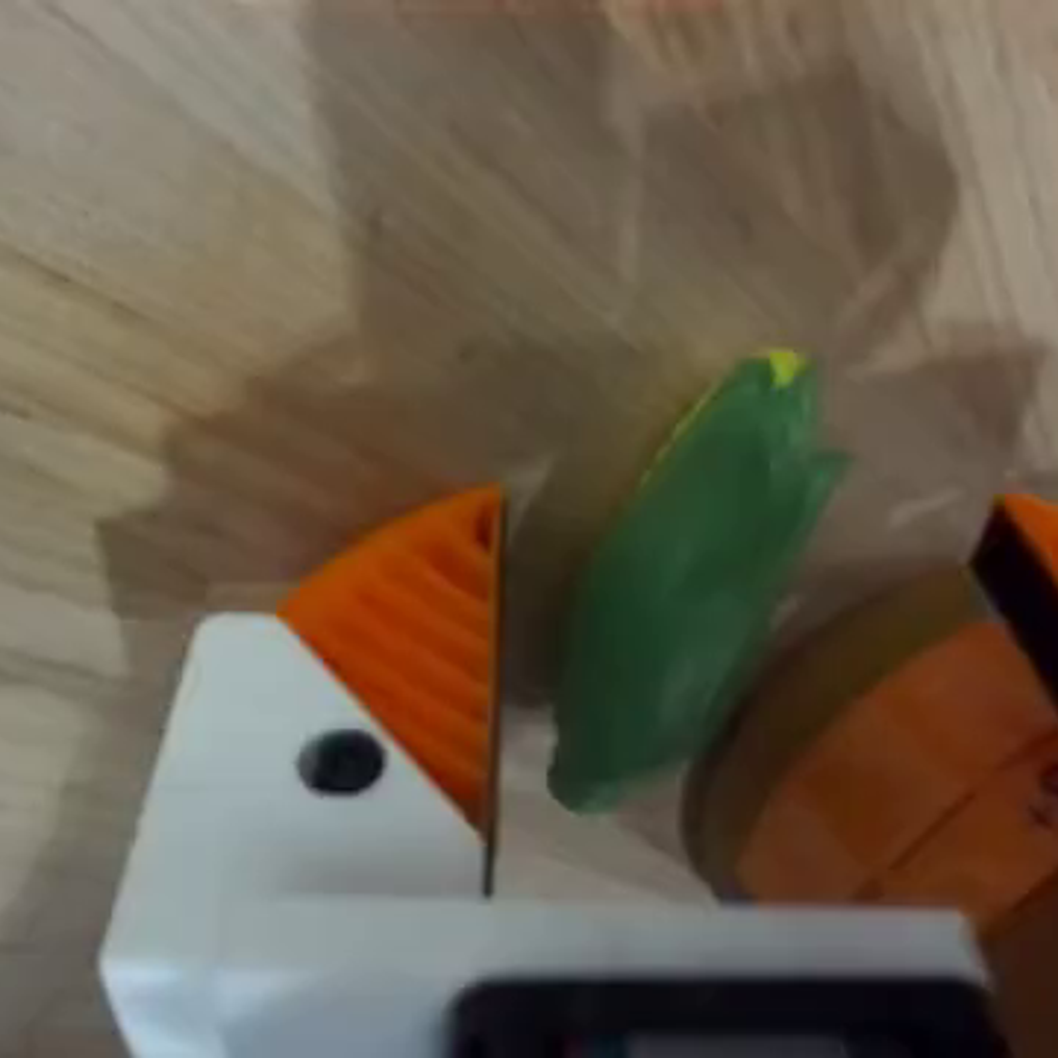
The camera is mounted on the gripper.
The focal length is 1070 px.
Determine the length of the leafy green toy. Answer in millimeters.
Answer: 100
